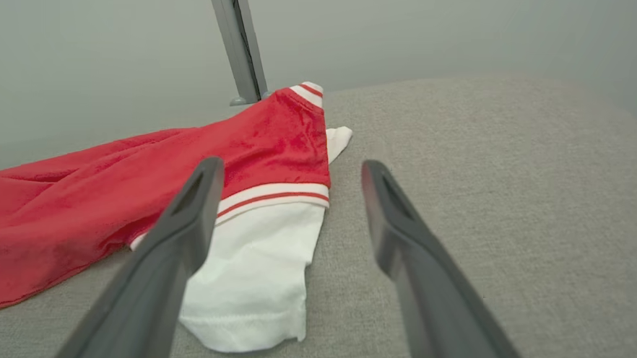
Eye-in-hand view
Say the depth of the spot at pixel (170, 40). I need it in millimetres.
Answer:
661
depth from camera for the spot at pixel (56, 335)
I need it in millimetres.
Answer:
218
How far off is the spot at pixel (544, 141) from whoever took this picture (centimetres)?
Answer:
31.2
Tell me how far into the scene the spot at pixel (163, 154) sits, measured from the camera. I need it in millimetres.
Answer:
307
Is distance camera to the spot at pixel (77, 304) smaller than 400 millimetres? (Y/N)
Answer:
Y.
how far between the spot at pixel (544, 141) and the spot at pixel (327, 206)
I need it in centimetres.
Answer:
20.2
